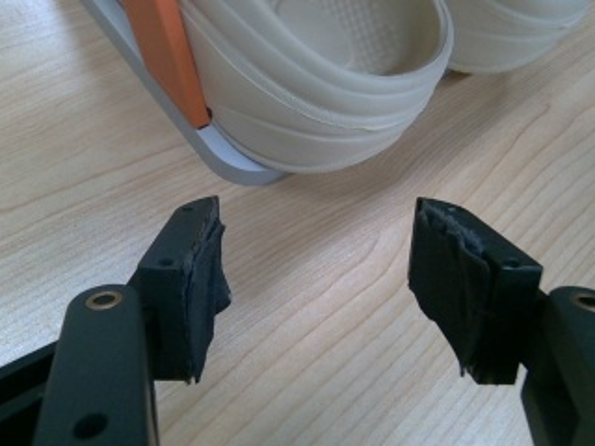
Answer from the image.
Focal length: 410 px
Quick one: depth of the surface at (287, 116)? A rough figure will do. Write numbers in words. one hundred thirty-one millimetres
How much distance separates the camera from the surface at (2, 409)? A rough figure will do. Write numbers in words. fifty-eight millimetres
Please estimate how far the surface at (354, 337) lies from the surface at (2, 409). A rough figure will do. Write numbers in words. one hundred twenty millimetres
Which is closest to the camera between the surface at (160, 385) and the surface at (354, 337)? the surface at (160, 385)
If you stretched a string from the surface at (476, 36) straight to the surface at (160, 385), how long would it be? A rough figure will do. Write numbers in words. two hundred one millimetres
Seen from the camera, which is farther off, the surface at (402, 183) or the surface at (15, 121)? the surface at (402, 183)
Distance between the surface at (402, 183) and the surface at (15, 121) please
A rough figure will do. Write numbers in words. one hundred sixty-seven millimetres
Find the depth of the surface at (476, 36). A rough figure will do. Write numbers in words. one hundred ninety-two millimetres
